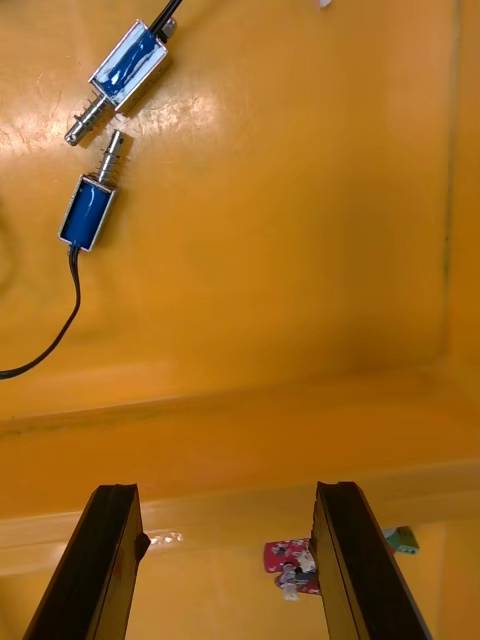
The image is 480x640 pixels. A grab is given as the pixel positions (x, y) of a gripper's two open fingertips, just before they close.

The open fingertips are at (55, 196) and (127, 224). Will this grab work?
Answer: Yes

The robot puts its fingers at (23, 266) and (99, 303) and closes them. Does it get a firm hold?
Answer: No

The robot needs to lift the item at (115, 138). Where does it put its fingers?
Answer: [[52, 189], [132, 230]]

